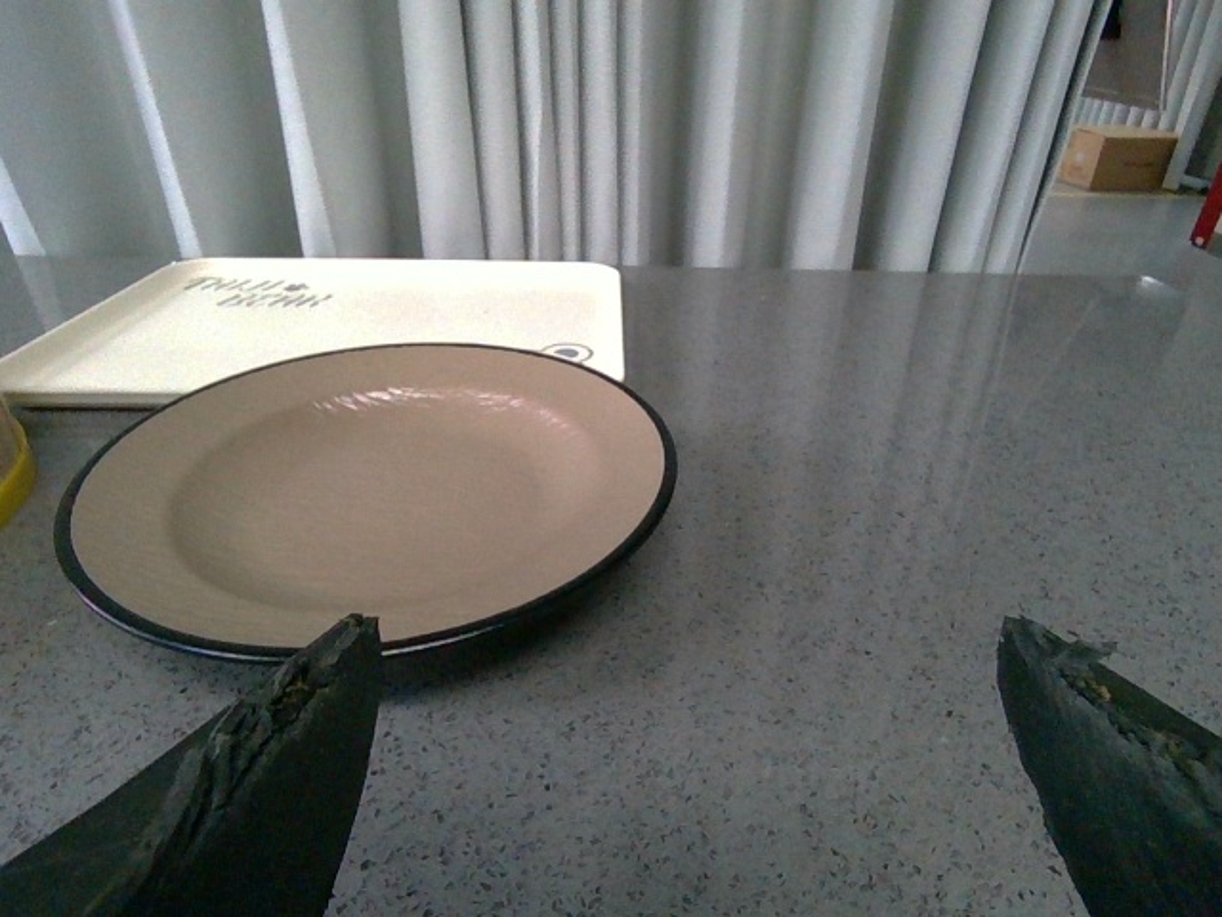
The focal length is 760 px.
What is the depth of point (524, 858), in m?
0.20
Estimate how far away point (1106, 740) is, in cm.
8.0
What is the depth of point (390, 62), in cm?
64.0
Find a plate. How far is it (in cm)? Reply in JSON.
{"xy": [426, 488], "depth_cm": 33.6}
